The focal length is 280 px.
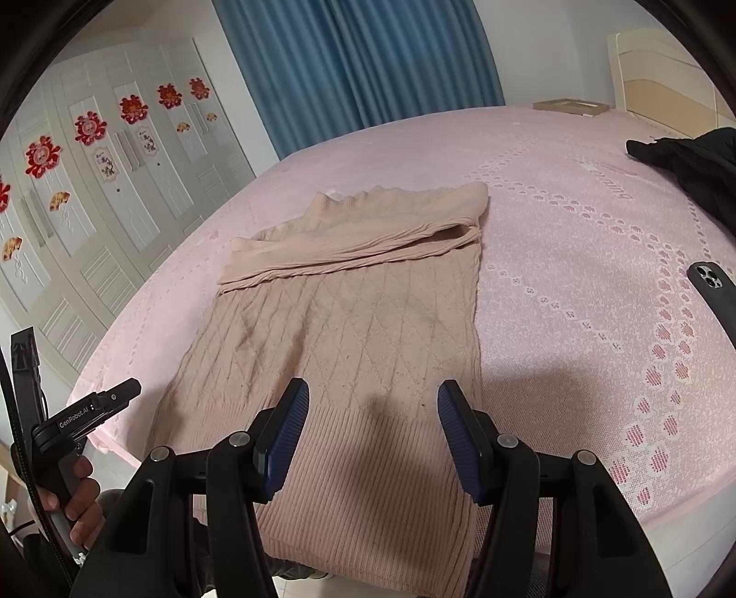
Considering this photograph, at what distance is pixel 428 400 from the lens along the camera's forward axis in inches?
6.51

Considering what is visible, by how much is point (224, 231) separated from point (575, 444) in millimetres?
832

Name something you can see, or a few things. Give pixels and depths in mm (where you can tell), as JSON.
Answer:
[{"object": "flat box", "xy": [570, 106], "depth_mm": 817}, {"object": "black garment", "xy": [690, 170]}, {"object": "headboard", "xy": [662, 69]}, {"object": "white wardrobe", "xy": [92, 193]}, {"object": "phone", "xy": [715, 294]}]

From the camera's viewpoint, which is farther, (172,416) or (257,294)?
(257,294)

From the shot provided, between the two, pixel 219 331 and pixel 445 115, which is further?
pixel 445 115

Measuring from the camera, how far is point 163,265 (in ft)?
2.421

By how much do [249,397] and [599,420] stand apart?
255 millimetres

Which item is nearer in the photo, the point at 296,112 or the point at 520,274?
the point at 520,274

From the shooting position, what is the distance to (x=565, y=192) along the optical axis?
0.329 metres

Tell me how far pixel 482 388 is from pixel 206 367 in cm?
26.4

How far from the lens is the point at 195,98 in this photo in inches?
58.67

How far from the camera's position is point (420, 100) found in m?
1.656

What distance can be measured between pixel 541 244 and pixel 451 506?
26.4cm

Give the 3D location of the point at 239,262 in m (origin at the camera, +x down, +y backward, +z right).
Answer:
(-0.076, -0.393, -0.201)

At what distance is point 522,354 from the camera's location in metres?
0.179

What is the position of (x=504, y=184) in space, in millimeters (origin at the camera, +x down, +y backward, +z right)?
(-207, -390, 211)

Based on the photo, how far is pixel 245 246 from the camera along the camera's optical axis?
432 millimetres

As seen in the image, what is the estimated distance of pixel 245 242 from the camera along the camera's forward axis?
0.436 metres
